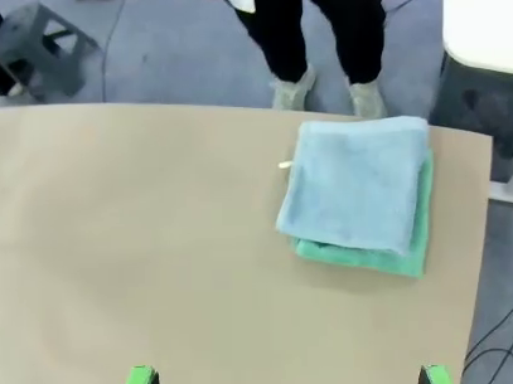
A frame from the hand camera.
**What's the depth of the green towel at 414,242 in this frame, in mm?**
about 559 mm

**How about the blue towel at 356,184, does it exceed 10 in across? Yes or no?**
no

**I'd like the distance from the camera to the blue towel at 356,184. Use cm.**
about 58.3 cm

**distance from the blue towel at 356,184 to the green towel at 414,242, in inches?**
about 4.2 in

